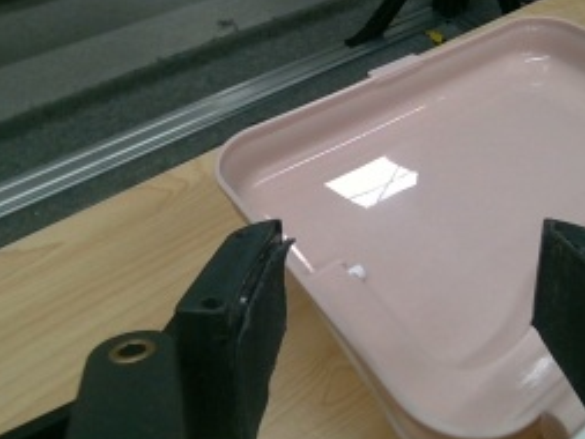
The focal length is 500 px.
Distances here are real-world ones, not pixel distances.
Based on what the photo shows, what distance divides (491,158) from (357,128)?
6.5 centimetres

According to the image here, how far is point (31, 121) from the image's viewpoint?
1265mm

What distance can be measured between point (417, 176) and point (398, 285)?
0.196 ft

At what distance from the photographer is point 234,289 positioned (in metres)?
0.077

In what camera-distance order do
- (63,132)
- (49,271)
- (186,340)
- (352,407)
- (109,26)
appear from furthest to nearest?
(109,26)
(63,132)
(49,271)
(352,407)
(186,340)

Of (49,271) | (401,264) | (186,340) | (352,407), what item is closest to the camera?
(186,340)

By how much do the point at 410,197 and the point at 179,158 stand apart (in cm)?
102.2

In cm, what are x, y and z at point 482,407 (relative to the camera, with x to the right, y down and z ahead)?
(5.5, 5.4, 13.7)

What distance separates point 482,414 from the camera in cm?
13.5

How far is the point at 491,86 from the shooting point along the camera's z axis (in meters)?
0.259

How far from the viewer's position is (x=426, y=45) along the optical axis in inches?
54.86

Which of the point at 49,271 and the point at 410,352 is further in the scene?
the point at 49,271

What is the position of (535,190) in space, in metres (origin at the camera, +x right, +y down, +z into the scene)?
(0.107, -0.013, 0.210)

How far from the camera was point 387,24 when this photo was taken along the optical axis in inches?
55.06

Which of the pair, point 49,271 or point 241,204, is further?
point 49,271

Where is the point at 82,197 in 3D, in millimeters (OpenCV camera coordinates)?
(-441, -46, 1133)

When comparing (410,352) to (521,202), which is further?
(521,202)

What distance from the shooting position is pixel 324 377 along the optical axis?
25.6 centimetres

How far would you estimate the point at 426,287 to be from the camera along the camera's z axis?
0.182 metres

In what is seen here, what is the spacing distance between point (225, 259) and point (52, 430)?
1.34 inches

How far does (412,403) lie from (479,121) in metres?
0.161

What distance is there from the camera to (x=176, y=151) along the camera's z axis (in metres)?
1.195

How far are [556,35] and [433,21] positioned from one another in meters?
1.316
